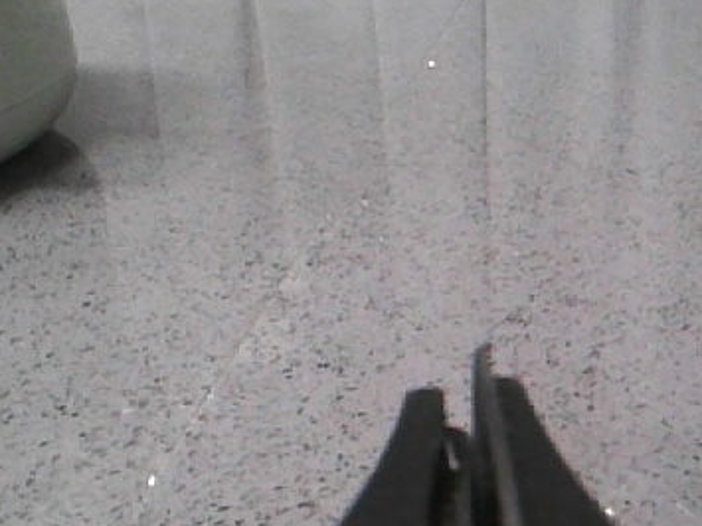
Camera-to-spot at x=515, y=509 range? A rough figure will do. Don't use digits.
=> nine centimetres
Camera-to-spot at x=22, y=453 range? A rough figure will do. Don't use digits.
=> twenty-eight centimetres
Camera-to-spot at x=281, y=165 range? A rough figure will do. Don't use digits.
=> forty-five centimetres
Camera-to-spot at x=691, y=149 range? A rough figure will do. Don't use digits.
=> forty-four centimetres
Camera-to-spot at x=701, y=501 range? A rough figure will do. Don't use digits.
=> twenty-four centimetres
Camera-to-spot at x=250, y=210 range? A rough figure will do. Don't use digits.
=> forty centimetres
